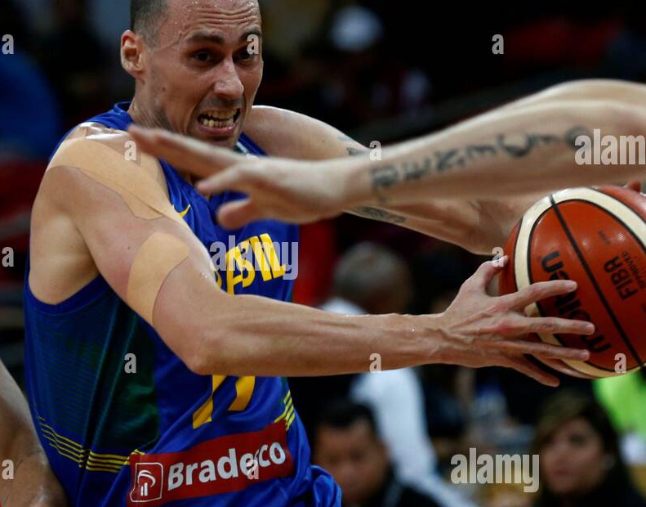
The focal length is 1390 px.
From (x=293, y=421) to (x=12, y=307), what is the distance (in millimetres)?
6050

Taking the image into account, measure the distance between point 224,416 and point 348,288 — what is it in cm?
458

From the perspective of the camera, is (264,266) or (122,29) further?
(122,29)

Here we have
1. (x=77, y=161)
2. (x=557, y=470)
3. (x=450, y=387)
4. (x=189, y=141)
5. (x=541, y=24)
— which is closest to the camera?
(x=189, y=141)

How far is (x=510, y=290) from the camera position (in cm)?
360

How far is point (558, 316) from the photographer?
11.3 ft

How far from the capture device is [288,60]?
46.4 ft

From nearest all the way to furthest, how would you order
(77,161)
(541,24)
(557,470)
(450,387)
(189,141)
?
(189,141), (77,161), (557,470), (450,387), (541,24)

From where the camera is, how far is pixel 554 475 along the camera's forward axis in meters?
7.20

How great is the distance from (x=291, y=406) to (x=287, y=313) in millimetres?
786

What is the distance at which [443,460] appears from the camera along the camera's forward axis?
28.5 feet

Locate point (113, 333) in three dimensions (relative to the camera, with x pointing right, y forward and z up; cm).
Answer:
(-59, 389, -22)

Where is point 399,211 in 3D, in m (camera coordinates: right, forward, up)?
(0.23, 4.28, 0.13)

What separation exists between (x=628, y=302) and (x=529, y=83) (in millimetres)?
8676

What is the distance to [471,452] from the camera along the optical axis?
825cm

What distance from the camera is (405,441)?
8.07 metres

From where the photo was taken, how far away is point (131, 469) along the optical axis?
387 cm

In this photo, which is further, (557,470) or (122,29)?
(122,29)

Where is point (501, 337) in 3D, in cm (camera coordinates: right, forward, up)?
(42, 332, -20)

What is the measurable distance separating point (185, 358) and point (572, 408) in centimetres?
417

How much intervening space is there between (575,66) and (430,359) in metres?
9.14

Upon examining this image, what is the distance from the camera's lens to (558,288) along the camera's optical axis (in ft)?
11.1
